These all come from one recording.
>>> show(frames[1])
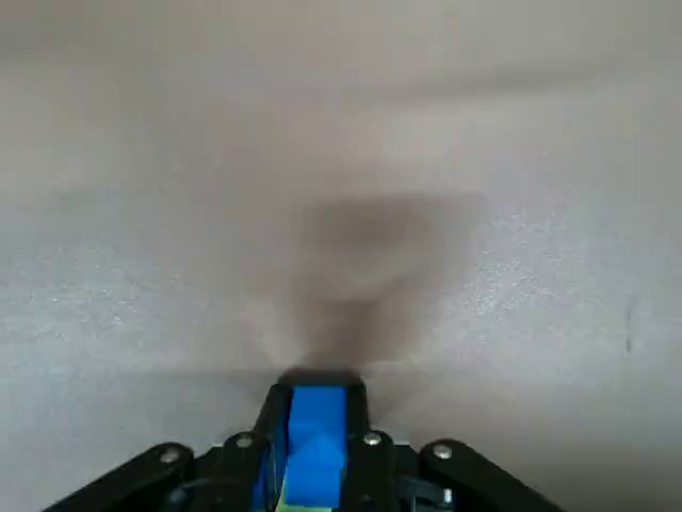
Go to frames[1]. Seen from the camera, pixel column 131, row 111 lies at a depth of 0.12 m.
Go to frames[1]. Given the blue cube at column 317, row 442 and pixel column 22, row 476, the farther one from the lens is pixel column 22, row 476.
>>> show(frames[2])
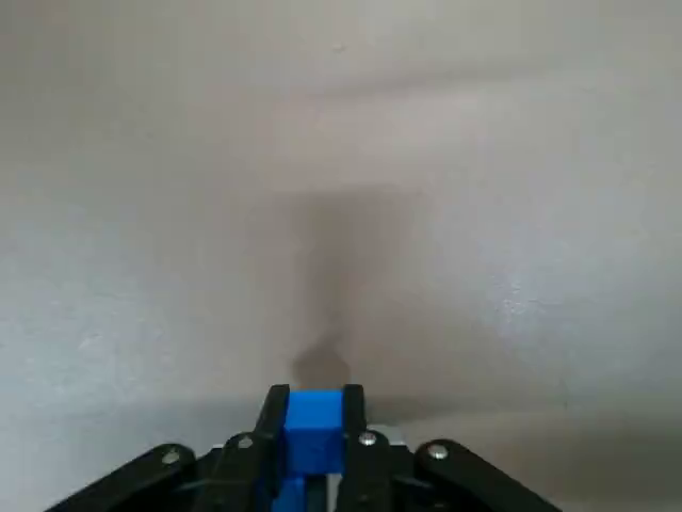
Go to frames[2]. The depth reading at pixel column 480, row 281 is 0.15 m.
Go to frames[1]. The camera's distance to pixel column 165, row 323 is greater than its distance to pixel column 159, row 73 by 0.03 m.
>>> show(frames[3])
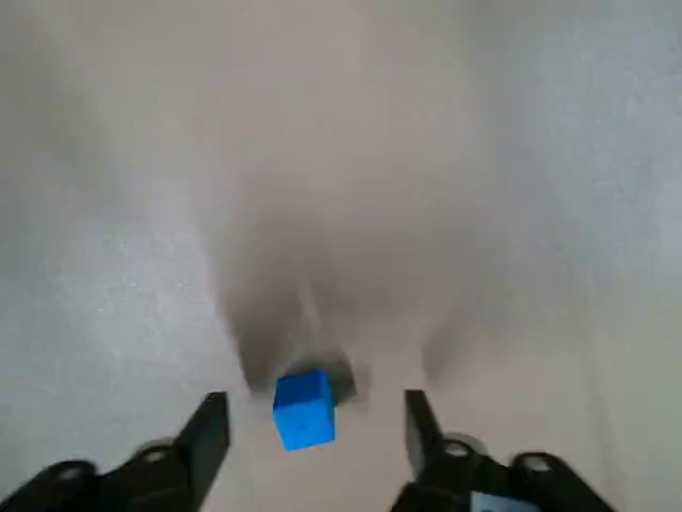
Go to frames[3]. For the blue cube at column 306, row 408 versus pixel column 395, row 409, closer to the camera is the blue cube at column 306, row 408.
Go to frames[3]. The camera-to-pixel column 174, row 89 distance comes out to 0.14 m.
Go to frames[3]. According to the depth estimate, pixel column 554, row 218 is 0.15 m from the camera.
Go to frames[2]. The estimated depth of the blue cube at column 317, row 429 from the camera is 0.12 m.
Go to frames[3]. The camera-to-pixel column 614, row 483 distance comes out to 0.19 m.
